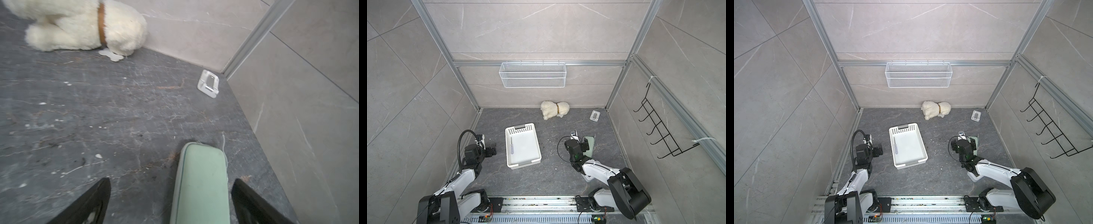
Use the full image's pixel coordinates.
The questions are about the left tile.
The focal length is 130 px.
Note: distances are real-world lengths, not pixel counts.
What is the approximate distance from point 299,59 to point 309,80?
66 mm

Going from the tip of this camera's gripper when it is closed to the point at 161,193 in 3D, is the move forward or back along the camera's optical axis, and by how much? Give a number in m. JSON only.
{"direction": "forward", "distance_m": 0.096}

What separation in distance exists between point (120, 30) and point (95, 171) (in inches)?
9.80

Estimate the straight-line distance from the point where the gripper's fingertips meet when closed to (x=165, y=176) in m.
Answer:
0.12

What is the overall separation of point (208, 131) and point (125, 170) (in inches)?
7.80

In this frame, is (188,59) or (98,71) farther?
(188,59)

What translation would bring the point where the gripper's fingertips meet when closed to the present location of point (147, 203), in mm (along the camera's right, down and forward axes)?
(-41, 70, 83)

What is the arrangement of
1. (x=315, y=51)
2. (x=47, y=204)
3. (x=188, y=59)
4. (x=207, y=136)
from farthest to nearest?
(x=188, y=59) → (x=315, y=51) → (x=207, y=136) → (x=47, y=204)

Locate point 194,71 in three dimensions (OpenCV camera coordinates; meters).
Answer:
(0.064, -0.133, 0.442)

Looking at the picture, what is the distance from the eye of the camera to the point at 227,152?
0.29 metres

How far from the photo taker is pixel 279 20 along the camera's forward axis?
40.6 centimetres

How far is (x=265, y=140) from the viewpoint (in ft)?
1.30

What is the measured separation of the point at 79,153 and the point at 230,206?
0.26 m

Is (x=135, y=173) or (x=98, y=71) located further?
(x=98, y=71)

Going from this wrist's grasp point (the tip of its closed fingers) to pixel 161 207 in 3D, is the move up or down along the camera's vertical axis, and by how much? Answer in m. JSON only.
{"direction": "down", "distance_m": 0.079}

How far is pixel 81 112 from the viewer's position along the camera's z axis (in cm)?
21.5

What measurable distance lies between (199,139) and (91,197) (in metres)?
0.24

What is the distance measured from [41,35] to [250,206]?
1.270 feet

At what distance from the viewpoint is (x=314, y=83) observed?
31.7cm

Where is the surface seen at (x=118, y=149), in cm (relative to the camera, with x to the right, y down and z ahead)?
(-9.2, 5.6, 20.4)

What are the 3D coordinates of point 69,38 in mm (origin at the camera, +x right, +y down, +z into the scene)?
(-222, -142, 261)

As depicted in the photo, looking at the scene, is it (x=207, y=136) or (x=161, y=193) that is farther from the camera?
(x=207, y=136)

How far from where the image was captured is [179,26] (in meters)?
0.41

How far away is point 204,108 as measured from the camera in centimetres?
34.9

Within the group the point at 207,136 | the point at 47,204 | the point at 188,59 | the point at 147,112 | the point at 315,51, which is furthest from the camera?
the point at 188,59

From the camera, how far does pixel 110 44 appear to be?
10.61 inches

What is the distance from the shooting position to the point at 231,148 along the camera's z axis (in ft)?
0.99
